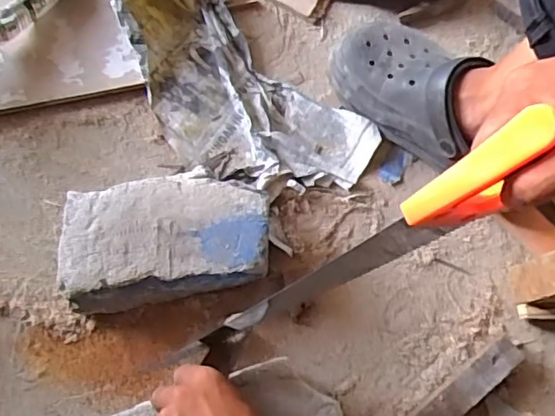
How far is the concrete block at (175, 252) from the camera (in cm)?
57.4
